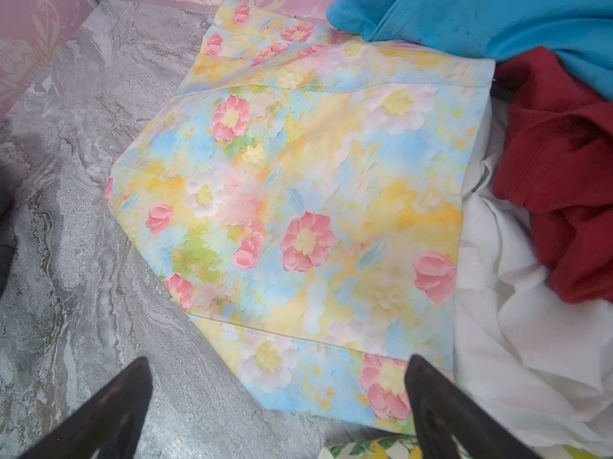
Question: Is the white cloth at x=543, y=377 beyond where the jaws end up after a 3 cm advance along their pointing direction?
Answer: yes

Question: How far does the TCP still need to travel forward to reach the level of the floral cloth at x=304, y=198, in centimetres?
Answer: 15.2 cm

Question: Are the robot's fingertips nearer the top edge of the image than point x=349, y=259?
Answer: no

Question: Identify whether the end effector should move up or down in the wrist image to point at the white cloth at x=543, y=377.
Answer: down

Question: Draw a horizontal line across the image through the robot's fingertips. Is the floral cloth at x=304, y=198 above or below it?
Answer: above

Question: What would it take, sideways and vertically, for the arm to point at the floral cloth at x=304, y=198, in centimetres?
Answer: right 2.8 cm, up 0.3 cm

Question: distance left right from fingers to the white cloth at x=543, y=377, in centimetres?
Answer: right 17.9 cm

